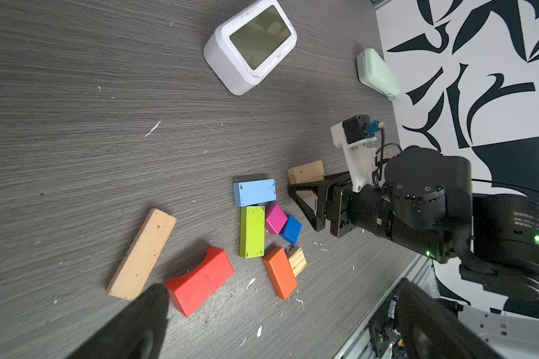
Which edge should a side-to-side scan start from, left or right, if the magenta block seen at x=275, y=218 is meant to come ahead of the red block seen at x=192, y=287?
Answer:
Right.
Which direction, left or right, is a sideways-moving arm going if it passes over the magenta block seen at x=275, y=218 before the red block seen at x=192, y=287?
Answer:
Left.
